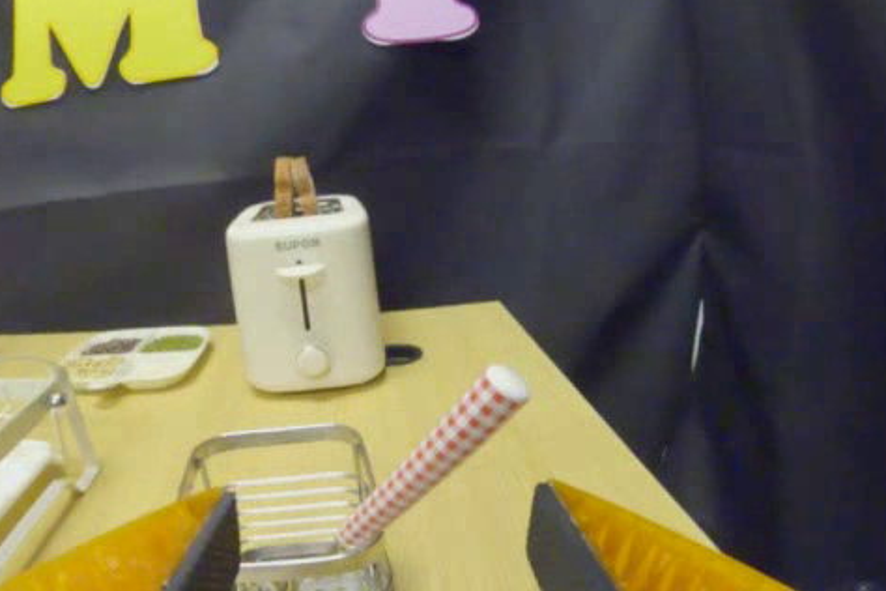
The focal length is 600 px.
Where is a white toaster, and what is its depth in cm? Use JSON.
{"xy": [296, 259], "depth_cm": 45.6}
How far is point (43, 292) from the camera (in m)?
0.762
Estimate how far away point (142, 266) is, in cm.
77.4
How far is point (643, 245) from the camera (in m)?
0.814
